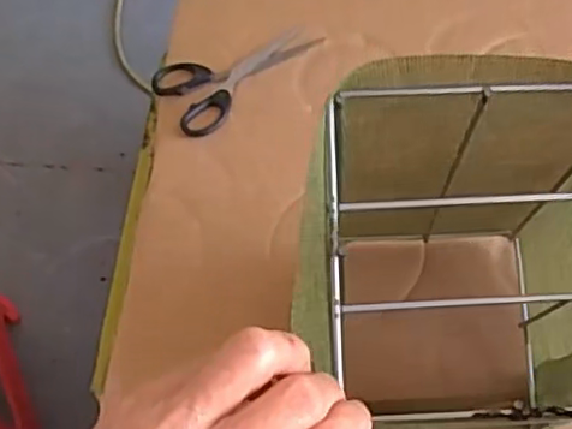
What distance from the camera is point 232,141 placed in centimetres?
65.1

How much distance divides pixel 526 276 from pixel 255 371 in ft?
1.133

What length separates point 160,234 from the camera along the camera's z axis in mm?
602

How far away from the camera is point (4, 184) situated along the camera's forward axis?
1.049 m

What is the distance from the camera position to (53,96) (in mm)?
1117

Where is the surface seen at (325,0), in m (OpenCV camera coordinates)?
(0.039, -0.193, 0.717)

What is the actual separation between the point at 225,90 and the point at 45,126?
0.512 m

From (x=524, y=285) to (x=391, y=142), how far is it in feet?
0.700

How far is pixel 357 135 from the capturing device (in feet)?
1.230

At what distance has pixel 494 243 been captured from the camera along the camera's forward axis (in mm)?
579

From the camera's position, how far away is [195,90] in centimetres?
67.7

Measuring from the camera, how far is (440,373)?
0.546 m

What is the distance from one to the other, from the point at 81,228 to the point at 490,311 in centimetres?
64.2

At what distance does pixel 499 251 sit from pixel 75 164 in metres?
0.670

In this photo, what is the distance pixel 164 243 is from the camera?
1.961ft

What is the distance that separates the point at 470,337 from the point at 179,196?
25.6 centimetres

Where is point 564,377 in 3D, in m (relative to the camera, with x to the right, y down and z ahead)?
(0.183, 0.107, 0.476)

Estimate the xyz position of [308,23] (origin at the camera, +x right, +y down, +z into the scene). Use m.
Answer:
(0.023, -0.169, 0.705)
